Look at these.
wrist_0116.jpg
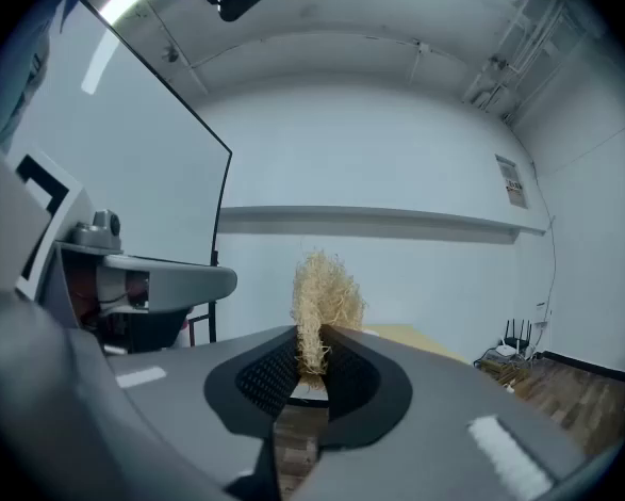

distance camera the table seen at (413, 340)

25.6 inches

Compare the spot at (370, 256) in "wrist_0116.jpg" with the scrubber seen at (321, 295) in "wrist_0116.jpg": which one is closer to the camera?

The scrubber seen at (321, 295) in "wrist_0116.jpg"

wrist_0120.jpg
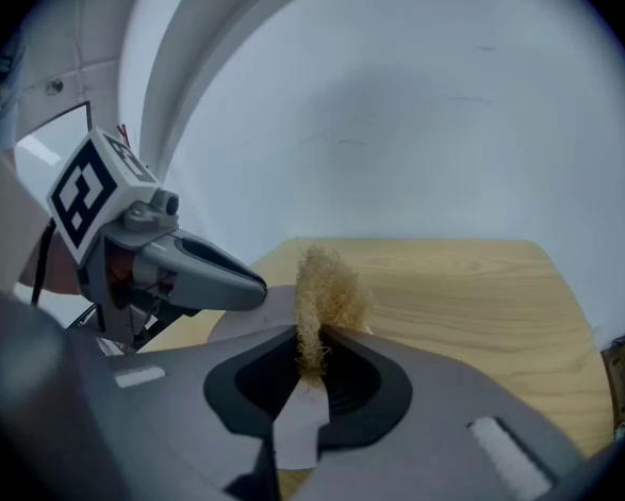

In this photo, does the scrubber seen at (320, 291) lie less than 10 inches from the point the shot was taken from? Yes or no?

Yes

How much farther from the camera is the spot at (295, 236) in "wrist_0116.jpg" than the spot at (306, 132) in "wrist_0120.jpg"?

31.7 inches

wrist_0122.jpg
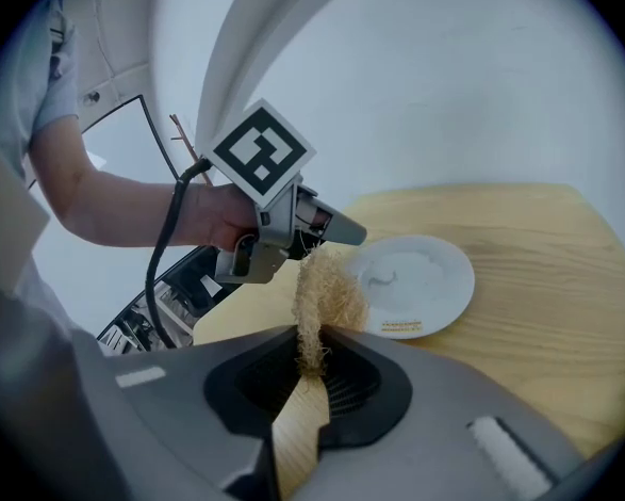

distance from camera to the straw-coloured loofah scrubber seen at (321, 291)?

4.5 inches

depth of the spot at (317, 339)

3.7 inches

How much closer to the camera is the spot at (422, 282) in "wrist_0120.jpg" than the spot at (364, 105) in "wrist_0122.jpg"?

5.7 inches

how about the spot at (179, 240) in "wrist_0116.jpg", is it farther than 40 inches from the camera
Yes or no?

No

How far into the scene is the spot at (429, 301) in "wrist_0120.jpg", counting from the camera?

6.2 inches

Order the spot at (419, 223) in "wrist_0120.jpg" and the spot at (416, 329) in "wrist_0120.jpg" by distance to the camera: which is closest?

The spot at (416, 329) in "wrist_0120.jpg"

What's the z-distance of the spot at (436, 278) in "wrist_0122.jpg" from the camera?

5.9 inches

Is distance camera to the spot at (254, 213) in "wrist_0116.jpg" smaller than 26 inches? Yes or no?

No

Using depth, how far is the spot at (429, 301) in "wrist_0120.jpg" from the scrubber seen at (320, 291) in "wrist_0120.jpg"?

5.5 inches

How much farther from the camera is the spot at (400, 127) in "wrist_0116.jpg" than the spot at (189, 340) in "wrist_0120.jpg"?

30.1 inches

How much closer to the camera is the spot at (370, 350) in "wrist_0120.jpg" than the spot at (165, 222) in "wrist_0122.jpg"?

1.4 inches

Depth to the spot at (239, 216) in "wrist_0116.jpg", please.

45.6 inches

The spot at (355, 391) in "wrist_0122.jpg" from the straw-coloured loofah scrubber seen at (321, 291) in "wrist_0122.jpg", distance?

2.6 inches

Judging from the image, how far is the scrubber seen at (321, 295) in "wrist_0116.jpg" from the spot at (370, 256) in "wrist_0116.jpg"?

39.2 inches

